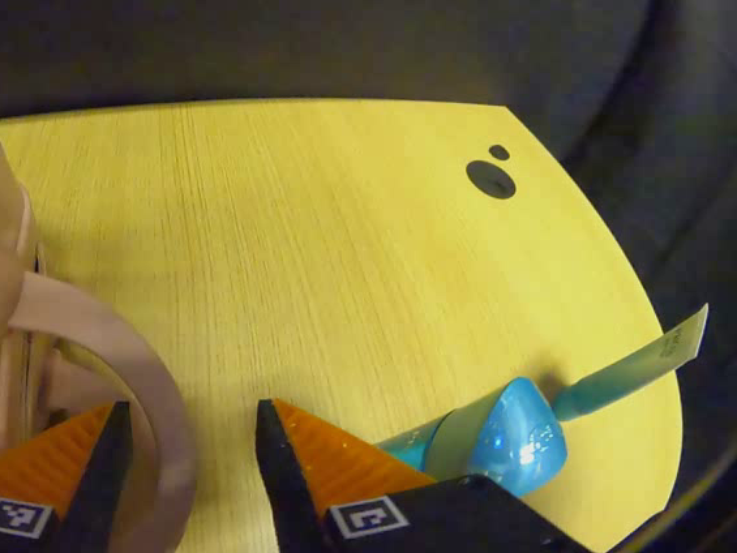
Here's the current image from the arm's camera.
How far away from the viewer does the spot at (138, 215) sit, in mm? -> around 252mm
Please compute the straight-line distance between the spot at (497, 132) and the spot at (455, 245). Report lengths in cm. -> around 21.5cm
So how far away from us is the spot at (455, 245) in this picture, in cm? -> around 33.5cm
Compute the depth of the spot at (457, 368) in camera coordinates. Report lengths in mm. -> around 276mm
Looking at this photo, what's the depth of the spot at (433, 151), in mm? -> around 391mm
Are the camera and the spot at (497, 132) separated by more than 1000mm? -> no
